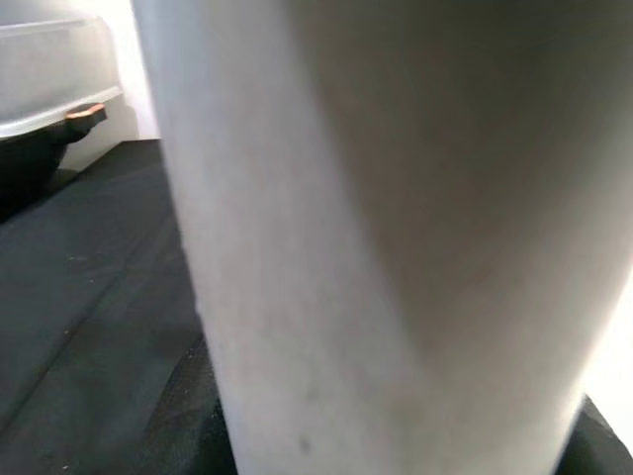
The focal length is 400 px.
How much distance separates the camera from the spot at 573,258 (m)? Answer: 0.049 m
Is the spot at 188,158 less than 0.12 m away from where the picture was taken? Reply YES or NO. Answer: YES
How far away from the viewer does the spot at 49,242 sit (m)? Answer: 0.339 m
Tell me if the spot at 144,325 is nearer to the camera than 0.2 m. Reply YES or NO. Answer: NO
